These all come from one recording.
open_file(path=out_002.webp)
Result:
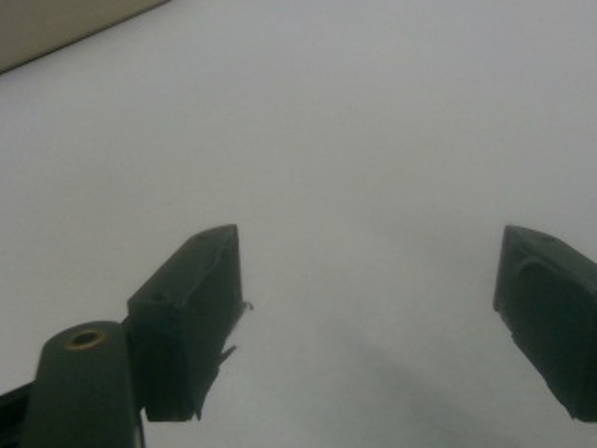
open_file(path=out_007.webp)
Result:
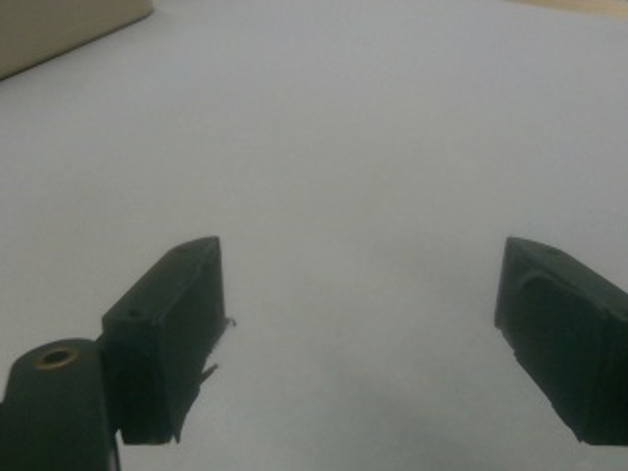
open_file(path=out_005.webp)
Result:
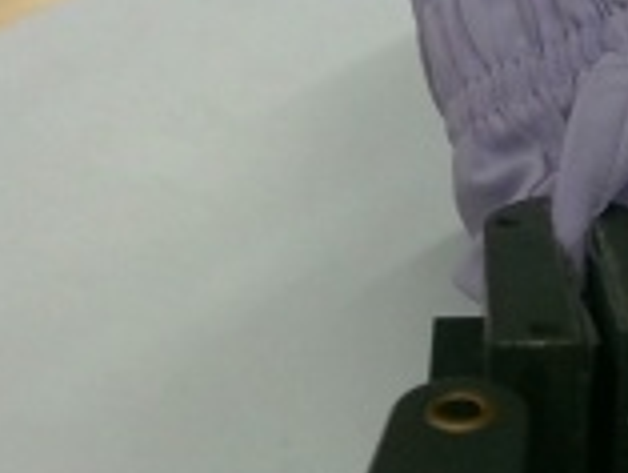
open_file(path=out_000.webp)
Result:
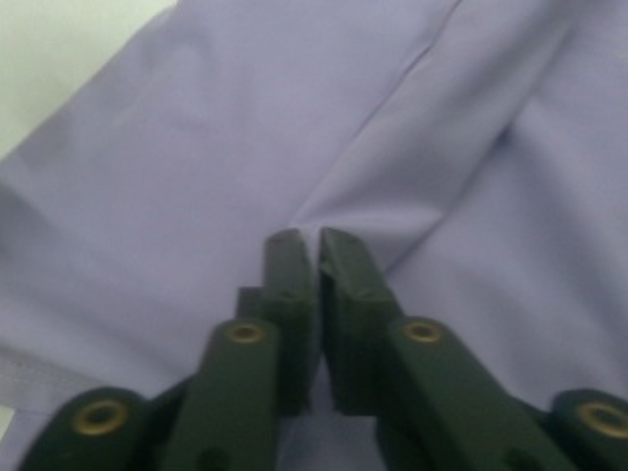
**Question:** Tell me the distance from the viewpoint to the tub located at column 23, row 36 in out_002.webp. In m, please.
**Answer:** About 0.361 m

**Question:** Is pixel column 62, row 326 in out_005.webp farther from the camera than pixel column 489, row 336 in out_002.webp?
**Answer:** Yes

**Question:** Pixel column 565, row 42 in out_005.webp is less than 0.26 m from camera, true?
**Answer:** Yes

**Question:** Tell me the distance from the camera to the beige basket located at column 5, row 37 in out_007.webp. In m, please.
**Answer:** About 0.352 m

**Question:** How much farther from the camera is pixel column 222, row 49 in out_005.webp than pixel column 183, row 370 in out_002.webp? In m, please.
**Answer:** 0.170 m

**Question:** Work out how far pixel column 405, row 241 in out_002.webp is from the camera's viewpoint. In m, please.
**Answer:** About 0.184 m

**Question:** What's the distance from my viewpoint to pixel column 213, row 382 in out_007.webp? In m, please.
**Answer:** About 0.163 m

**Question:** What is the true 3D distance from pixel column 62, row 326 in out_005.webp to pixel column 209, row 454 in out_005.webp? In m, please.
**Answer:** About 0.050 m

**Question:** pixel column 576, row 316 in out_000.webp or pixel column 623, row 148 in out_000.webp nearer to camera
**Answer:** Pixel column 576, row 316 in out_000.webp

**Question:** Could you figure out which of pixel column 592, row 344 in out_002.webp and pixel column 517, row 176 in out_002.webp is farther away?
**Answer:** Pixel column 517, row 176 in out_002.webp

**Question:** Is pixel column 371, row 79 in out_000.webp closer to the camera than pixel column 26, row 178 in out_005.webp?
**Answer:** Yes

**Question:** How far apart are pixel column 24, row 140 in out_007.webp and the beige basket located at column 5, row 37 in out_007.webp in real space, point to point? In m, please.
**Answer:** About 0.122 m

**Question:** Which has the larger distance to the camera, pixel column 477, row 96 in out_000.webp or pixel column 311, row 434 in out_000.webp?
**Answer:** Pixel column 477, row 96 in out_000.webp

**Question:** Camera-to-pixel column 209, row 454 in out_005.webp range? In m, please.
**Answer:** About 0.185 m

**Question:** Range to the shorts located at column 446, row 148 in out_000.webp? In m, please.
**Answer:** About 0.118 m

